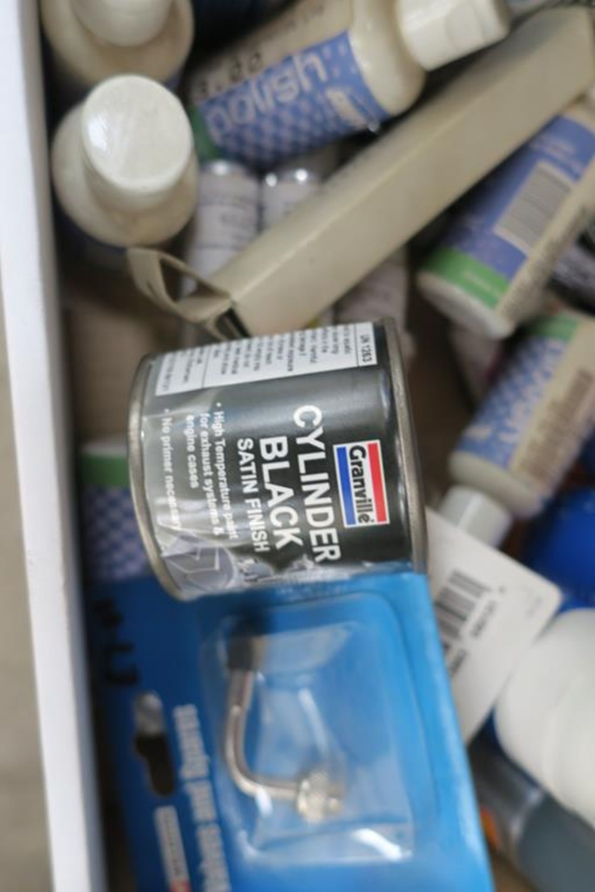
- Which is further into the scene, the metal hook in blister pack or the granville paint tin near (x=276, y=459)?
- Looks like the metal hook in blister pack.
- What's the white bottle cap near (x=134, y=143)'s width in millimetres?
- I'd estimate 25 mm.
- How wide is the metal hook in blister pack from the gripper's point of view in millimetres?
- About 25 mm across.
